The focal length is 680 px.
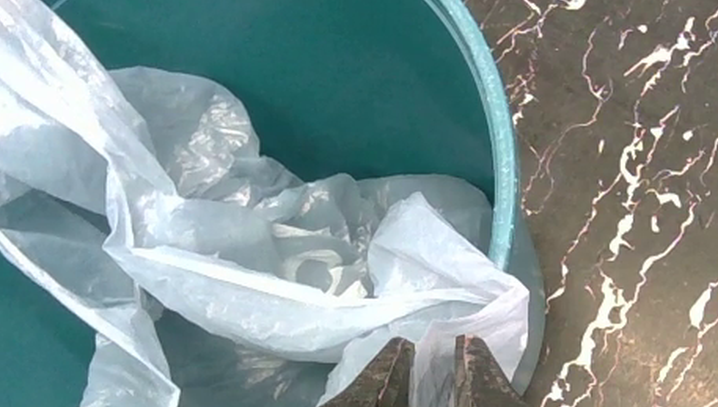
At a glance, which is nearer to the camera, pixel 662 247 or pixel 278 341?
pixel 278 341

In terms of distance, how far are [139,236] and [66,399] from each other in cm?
8.9

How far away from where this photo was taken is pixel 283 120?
1.282ft

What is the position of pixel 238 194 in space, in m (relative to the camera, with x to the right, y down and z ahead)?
(-0.057, -0.004, 0.346)

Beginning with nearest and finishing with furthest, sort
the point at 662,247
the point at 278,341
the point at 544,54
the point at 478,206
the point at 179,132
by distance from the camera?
the point at 278,341 → the point at 179,132 → the point at 478,206 → the point at 662,247 → the point at 544,54

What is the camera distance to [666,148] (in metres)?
0.454

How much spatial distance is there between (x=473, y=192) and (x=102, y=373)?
224 mm

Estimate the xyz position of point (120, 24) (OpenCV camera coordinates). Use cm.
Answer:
(-10.1, -7.6, 32.2)

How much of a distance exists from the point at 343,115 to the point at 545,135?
0.182m

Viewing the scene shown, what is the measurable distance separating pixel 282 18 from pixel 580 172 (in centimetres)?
25.2

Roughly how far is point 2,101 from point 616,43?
395mm

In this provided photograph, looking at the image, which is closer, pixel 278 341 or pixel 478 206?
pixel 278 341

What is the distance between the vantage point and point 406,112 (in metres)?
0.358

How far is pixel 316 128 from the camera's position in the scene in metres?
0.396

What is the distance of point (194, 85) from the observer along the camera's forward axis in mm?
352

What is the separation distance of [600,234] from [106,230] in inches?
12.19

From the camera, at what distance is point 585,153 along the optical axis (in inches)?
18.73

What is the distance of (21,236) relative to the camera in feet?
0.920

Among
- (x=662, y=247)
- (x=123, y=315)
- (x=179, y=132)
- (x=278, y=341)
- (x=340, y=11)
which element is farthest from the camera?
(x=662, y=247)

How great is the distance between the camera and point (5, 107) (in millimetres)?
273

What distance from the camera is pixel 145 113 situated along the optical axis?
13.19 inches

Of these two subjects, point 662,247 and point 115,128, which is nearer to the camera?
point 115,128

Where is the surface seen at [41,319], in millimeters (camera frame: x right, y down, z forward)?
(-139, 53, 323)
